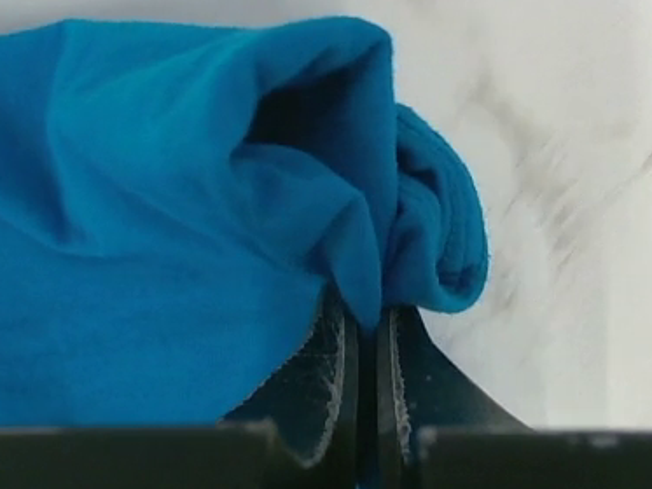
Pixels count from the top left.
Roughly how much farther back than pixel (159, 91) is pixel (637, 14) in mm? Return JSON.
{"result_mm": 72}

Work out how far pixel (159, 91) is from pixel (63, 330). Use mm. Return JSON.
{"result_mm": 78}

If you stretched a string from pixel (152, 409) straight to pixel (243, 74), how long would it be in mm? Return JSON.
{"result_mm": 102}

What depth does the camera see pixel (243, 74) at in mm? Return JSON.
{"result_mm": 138}

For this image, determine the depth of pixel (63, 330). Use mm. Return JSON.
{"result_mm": 190}

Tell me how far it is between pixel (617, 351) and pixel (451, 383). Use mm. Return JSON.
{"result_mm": 180}

